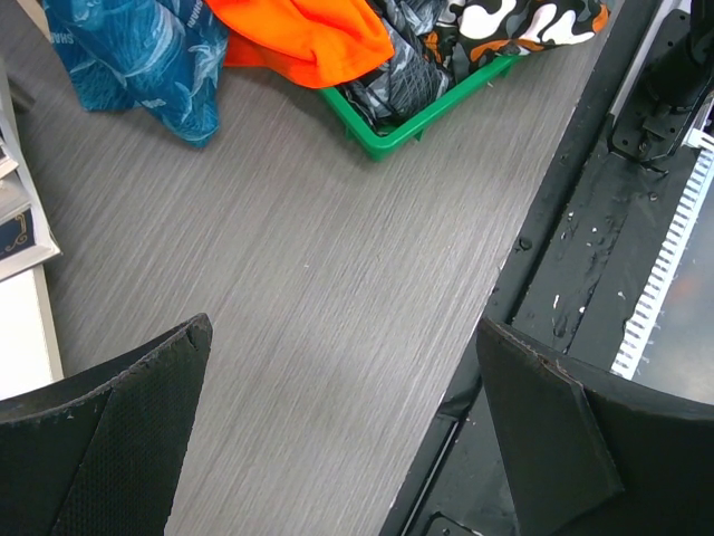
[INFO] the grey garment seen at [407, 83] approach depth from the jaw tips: 32.0 cm
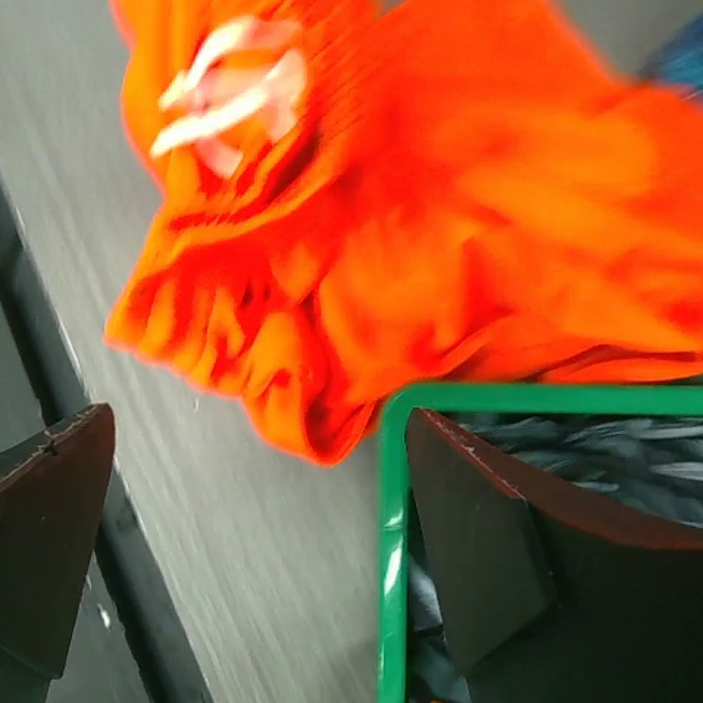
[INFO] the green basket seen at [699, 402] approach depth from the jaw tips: 4.9 cm
